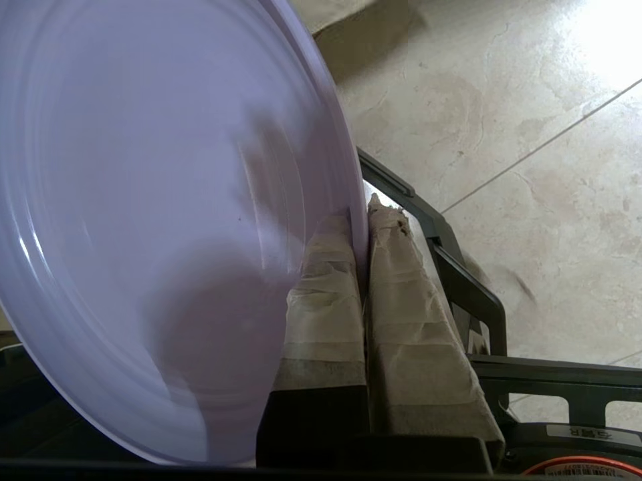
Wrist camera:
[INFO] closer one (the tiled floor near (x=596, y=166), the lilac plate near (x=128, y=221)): the lilac plate
